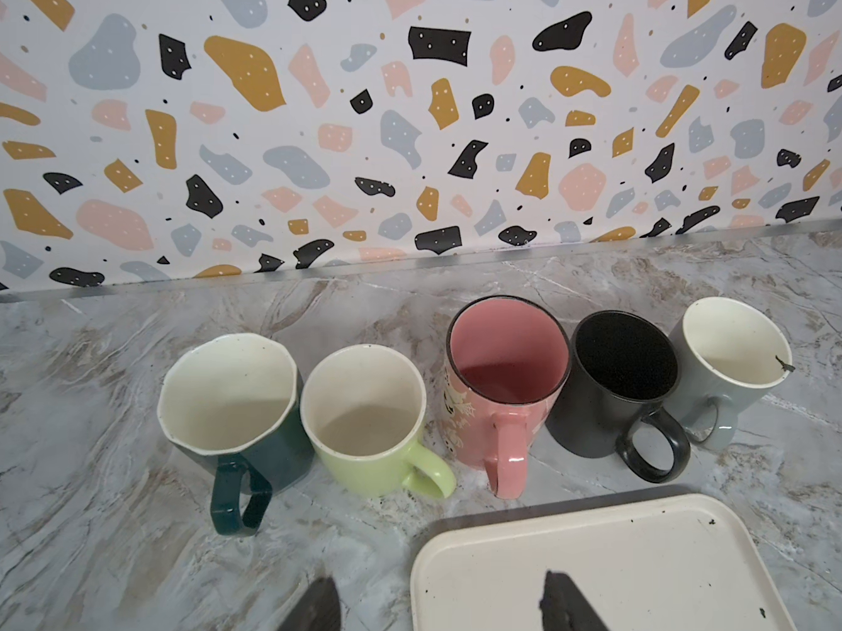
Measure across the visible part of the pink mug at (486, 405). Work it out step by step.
Physical span ≈ 13.3 cm
Endpoints: (464, 463), (528, 300)
Span in pixels = √((528 - 464)² + (463 - 300)²) = 175 px
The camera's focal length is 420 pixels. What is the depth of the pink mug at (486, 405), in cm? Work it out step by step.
Distance = focal length · physical span / span in pixels = 420 · 13.3 / 175 = 31.9 cm
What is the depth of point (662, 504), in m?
0.350
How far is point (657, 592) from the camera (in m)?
0.320
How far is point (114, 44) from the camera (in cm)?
31.7
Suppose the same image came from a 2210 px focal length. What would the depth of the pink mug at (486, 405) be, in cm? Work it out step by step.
Distance = focal length · physical span / span in pixels = 2210 · 13.3 / 175 = 168.0 cm
